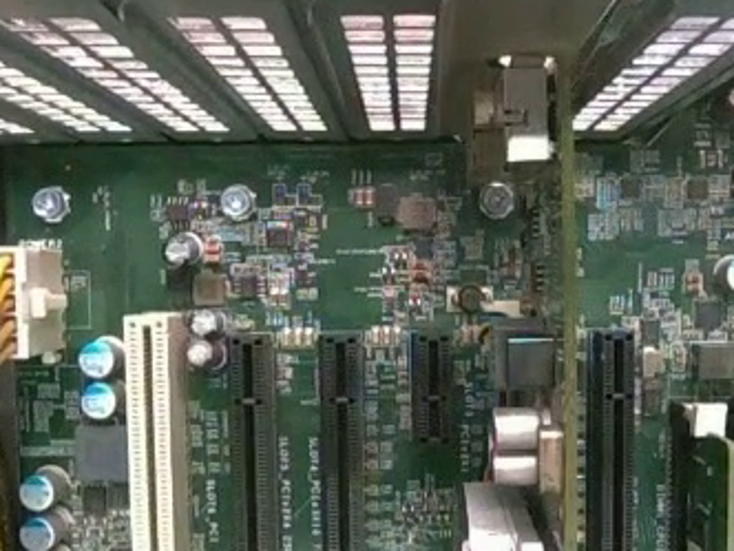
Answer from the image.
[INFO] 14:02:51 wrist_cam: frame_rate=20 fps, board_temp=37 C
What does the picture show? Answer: The inside of a computer case, with a green motherboard carrying one white and several black expansion slots, and vented metal covers along the top.
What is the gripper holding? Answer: Nothing; no gripper is clearly visible
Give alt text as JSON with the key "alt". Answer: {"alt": "Close-up of a green circuit board with expansion slots, capacitors and screws below a row of vented slot covers"}
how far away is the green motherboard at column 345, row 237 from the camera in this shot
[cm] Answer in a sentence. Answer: The green motherboard at column 345, row 237 sits about 20.1 cm away.
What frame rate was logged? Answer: 20 fps
